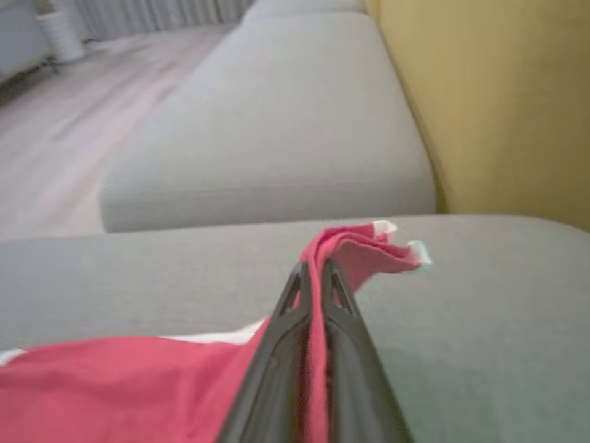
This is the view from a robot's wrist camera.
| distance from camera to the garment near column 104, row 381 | 168mm |
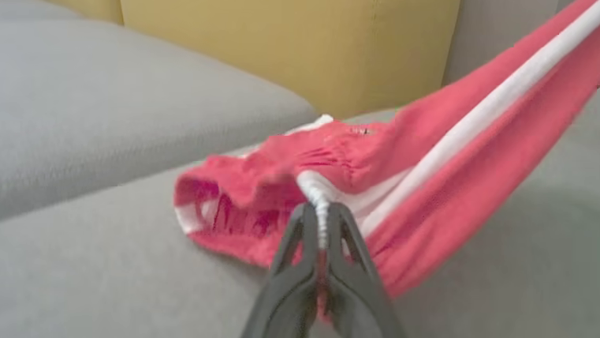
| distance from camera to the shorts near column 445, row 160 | 139mm |
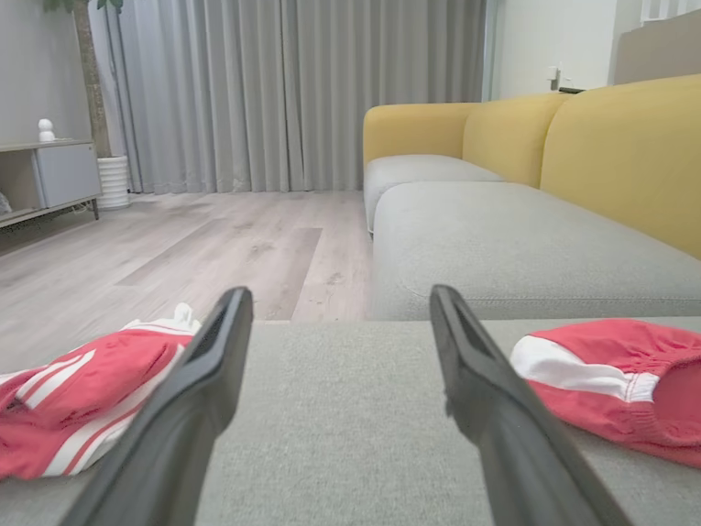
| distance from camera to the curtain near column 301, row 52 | 3544mm |
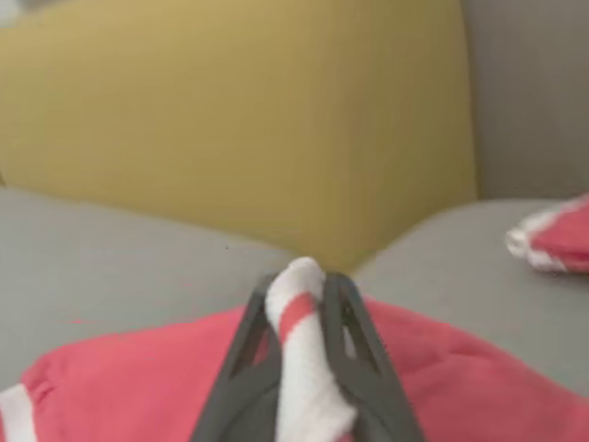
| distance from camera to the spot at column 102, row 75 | 903mm |
